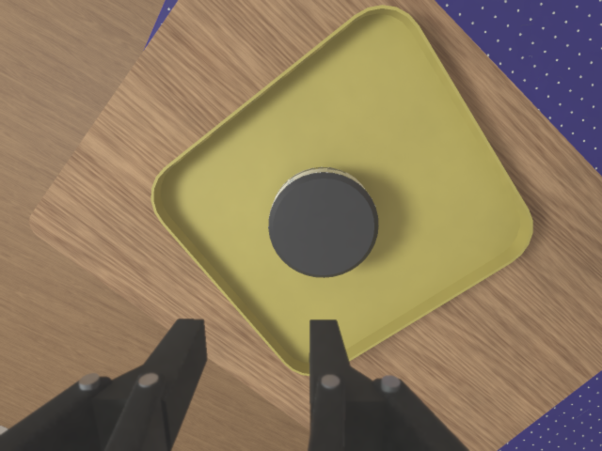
**left/right distance from the fingertips to the can
Round it.**
Right: 0.03 m

**How far away does the can sit from the point where this was shot? Round it.**
0.30 m

**Along the line the hand is pointing, how far ahead of the fingertips does the spot at pixel (x=593, y=193) lie? Round it.**
0.20 m

**How far must the end effector travel sideways and vertically to aim directly at the spot at pixel (x=593, y=193)? Round it.**
Right: 0.25 m / up: 0.01 m

**Does the tray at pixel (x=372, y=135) appear on the left or right relative to the tool tip?**
Right

